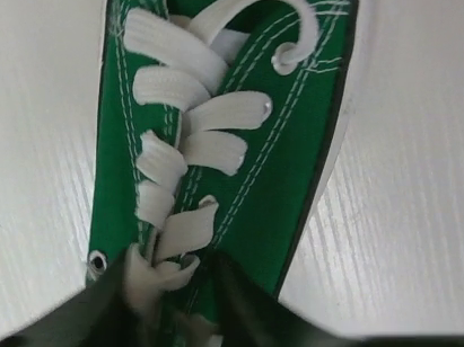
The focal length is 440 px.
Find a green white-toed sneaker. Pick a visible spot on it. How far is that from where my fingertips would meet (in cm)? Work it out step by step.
Where the fingertips would meet: pixel (172, 257), depth ≈ 14.9 cm
Green white-toed sneaker: pixel (229, 25), depth ≈ 12.5 cm
Ahead = object depth - fingertip depth = 12.5 - 14.9 = -2.4 cm
Right of the fingertips ≈ 1.6 cm
Down from the fingertips ≈ -6.9 cm
Distance = √(ahead² + right² + down²) = √((-2.4)² + 1.6² + (-6.9)²) = 7.5 cm
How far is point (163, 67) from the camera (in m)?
0.12
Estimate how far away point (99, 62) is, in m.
0.18
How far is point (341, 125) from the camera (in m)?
0.17
